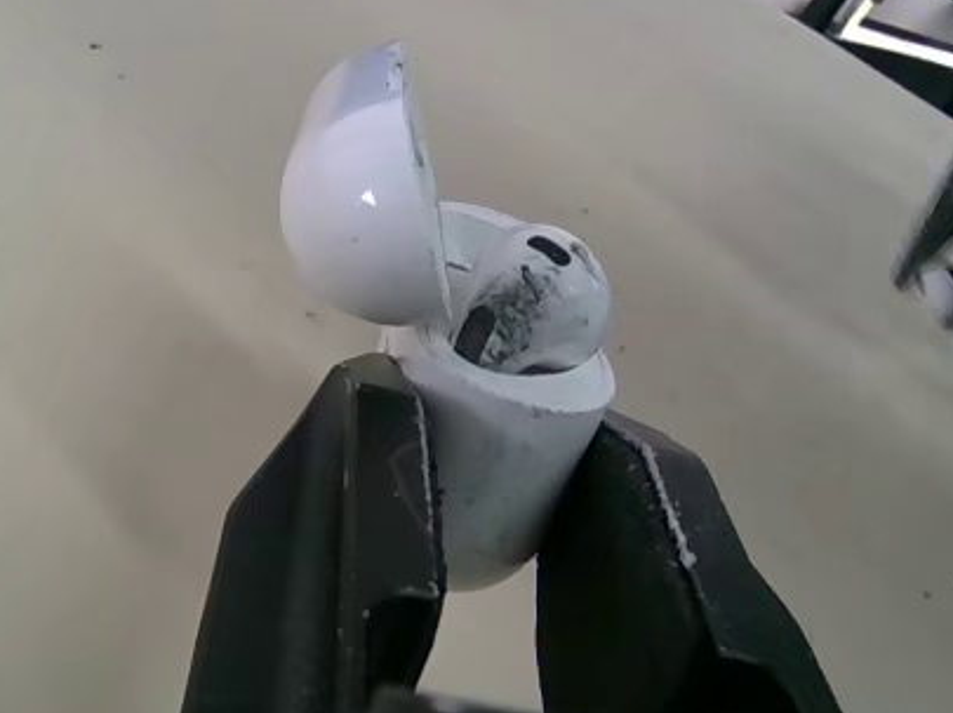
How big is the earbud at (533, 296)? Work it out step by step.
Physical size ≈ 1.3 cm
Endpoints: (526, 373), (540, 227)
Size in the image = √((540 - 526)² + (373 - 227)²) = 147 px
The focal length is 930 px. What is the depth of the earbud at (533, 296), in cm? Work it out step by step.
Distance from the camera = focal length × physical size / size in the image = 930 × 1.3 / 147 = 8.2 cm
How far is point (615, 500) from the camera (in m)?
0.078
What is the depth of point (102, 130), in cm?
19.9
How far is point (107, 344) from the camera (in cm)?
15.4
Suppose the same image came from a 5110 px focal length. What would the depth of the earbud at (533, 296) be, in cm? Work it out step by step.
Distance from the camera = focal length × physical size / size in the image = 5110 × 1.3 / 147 = 45.2 cm
